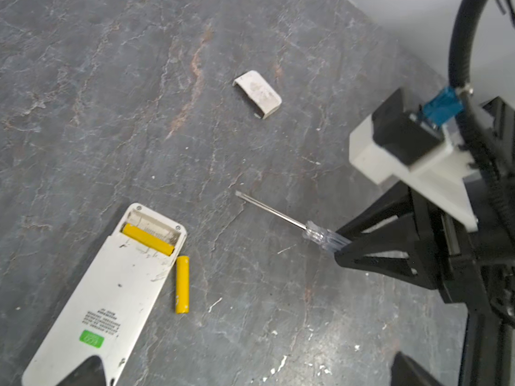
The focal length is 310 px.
**Which direction, right or left, would a robot push the seated yellow battery at column 148, row 239 to get it to the white cover at column 257, row 93?**
right

**Answer right or left: which side of the loose yellow battery at column 182, row 284 is the gripper on in the image?**
right

**The seated yellow battery at column 148, row 239 stays where it is. Does the white cover at column 257, row 93 need to move up or down in the image to get there?**
down

**In the displayed image, does the white cover at column 257, row 93 lie down or up relative to the loose yellow battery at column 182, row 284?**
up

